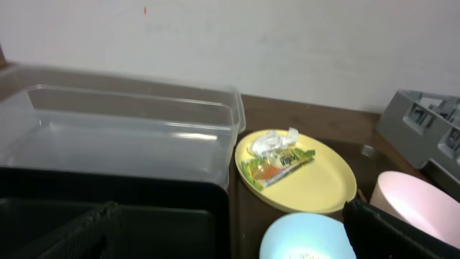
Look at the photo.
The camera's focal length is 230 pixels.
Prompt: In this image, is the light blue bowl located at 304,234 less than 3 inches from the tips of the fingers? (Y/N)
Response: N.

Prompt: What forward advance puts the fingertips level with the round yellow plate located at 315,190 (inches)? Roughly is fine. Write numbers in words.
Response: Eight inches.

Prompt: For the round yellow plate located at 315,190, what's the left/right correction for the gripper (inches)? Roughly is fine. Write numbers in words.
Response: Right: five inches.

